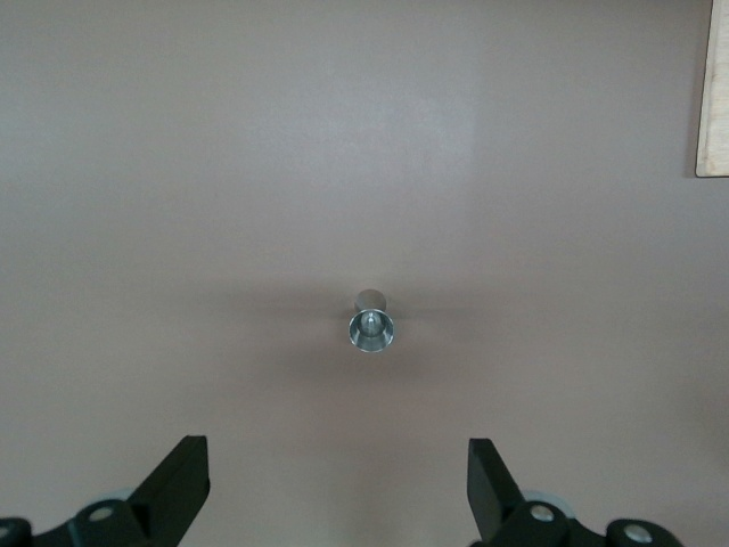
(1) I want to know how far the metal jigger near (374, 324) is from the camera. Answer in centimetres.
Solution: Roughly 48.8 centimetres.
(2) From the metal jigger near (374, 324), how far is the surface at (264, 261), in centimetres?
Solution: Roughly 17.1 centimetres.
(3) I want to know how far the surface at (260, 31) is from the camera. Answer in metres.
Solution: Roughly 0.508 metres.
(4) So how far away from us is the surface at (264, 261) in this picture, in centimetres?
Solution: Roughly 56.0 centimetres.
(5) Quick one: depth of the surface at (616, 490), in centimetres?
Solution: Roughly 63.1 centimetres.
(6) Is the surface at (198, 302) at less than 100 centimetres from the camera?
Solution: Yep.
